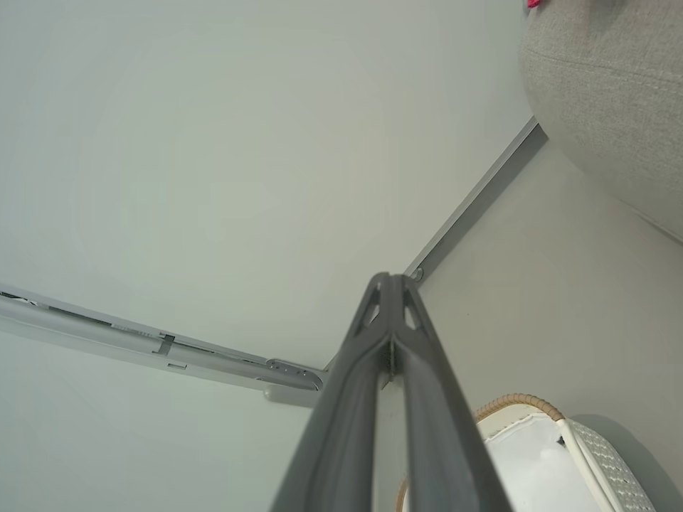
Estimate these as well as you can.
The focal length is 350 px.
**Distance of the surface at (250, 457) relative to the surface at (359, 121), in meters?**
About 0.686 m

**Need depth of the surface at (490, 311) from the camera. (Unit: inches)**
About 25.3 in

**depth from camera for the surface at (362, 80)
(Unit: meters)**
About 0.583 m

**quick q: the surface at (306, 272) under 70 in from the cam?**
Yes

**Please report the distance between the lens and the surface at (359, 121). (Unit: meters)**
About 0.622 m

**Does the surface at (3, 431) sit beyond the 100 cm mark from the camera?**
No

